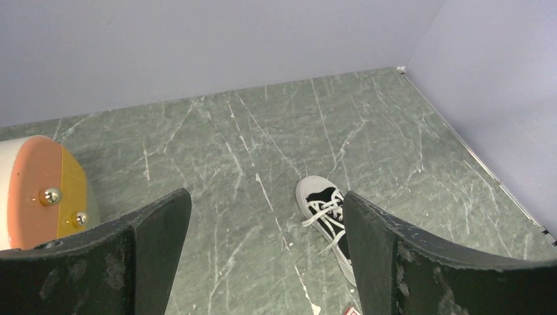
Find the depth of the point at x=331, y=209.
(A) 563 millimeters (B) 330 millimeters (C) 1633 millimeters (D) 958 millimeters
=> A
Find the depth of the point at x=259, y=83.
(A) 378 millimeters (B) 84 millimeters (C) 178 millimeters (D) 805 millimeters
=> D
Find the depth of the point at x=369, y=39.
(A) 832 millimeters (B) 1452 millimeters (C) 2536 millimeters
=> A
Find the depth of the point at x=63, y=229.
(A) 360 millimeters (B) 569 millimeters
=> A
